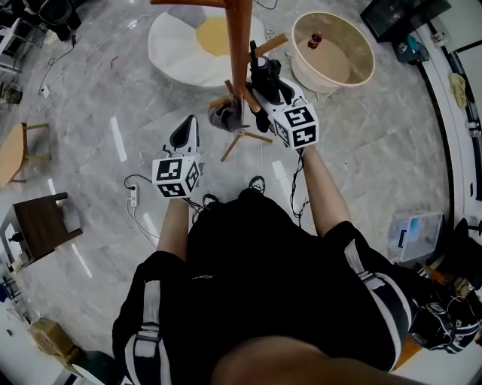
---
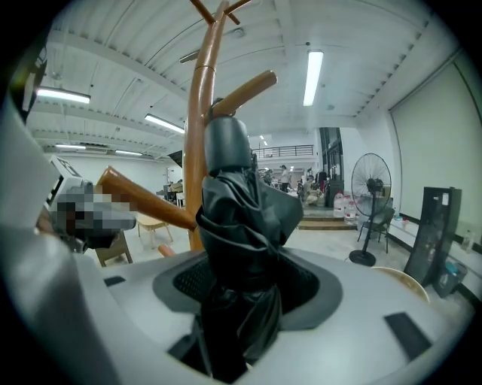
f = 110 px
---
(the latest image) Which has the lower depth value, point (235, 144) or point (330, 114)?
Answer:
Point (235, 144) is in front.
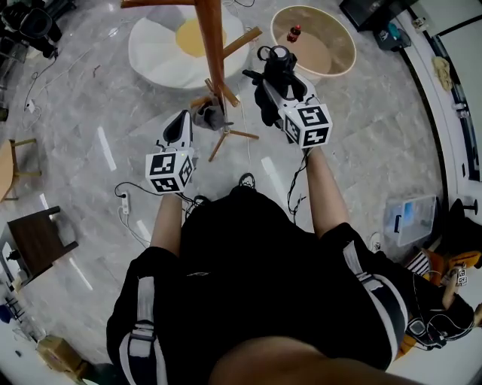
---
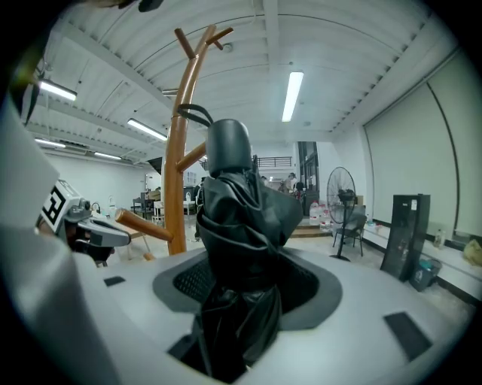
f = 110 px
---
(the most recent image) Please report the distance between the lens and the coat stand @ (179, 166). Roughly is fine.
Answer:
The depth is 17 cm.
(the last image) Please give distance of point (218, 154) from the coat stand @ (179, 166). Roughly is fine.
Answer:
approx 11 cm
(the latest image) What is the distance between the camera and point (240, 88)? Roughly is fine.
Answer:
About 158 cm from the camera.
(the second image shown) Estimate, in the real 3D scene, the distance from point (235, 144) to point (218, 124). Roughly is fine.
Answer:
Approximately 3 cm.
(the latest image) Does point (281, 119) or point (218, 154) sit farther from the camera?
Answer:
It would be point (281, 119).
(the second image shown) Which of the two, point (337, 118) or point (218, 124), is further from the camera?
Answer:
Point (337, 118) is further.
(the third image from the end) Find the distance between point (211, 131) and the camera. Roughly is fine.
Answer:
It's roughly 10 cm from the lens.
